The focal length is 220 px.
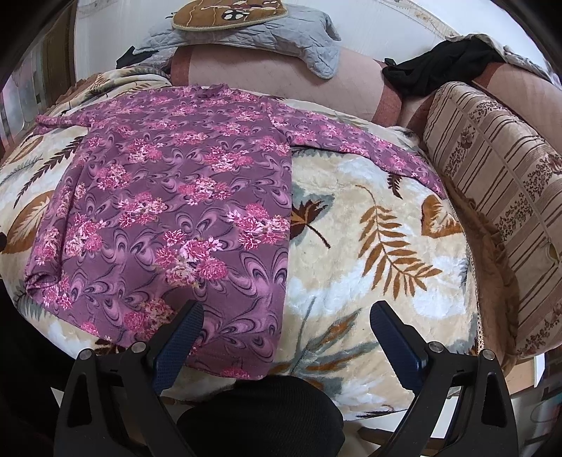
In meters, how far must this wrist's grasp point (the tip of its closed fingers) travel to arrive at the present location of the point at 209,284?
0.083

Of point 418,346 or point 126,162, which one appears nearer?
point 418,346

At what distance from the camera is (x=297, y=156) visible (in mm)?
328

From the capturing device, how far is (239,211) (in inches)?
8.92

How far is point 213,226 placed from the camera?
0.209m

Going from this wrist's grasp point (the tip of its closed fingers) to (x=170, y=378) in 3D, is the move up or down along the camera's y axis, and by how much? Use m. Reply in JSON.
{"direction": "down", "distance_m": 0.020}

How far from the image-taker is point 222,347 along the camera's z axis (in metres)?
0.156

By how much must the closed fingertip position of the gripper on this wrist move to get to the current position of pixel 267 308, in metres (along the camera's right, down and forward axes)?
(-0.015, 0.023, 0.051)

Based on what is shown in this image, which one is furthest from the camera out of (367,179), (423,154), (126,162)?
(423,154)

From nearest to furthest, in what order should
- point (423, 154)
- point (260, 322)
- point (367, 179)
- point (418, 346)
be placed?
point (418, 346) → point (260, 322) → point (367, 179) → point (423, 154)

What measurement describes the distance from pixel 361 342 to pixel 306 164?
0.849 ft

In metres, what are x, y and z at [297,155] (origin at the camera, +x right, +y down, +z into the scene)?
(0.021, -0.135, 0.330)

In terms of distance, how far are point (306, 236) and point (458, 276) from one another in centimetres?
23.9

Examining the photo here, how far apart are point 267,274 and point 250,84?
23.88 inches

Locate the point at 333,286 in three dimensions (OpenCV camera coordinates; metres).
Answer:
(0.050, 0.047, 0.210)

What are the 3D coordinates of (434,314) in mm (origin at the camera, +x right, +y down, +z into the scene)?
(180, 90, 202)

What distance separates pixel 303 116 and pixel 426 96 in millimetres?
473

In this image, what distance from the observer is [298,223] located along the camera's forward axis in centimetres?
24.8

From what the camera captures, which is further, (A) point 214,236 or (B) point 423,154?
(B) point 423,154

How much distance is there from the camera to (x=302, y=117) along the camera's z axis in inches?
16.24

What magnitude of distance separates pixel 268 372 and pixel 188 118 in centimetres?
42.1

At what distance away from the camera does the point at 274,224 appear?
0.745ft

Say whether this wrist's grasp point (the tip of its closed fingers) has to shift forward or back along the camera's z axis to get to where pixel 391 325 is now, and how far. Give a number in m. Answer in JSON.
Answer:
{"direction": "back", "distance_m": 0.042}

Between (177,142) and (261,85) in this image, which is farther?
(261,85)

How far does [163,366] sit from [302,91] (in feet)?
2.298

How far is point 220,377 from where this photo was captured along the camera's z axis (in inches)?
6.29

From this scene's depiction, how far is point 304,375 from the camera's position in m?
0.188
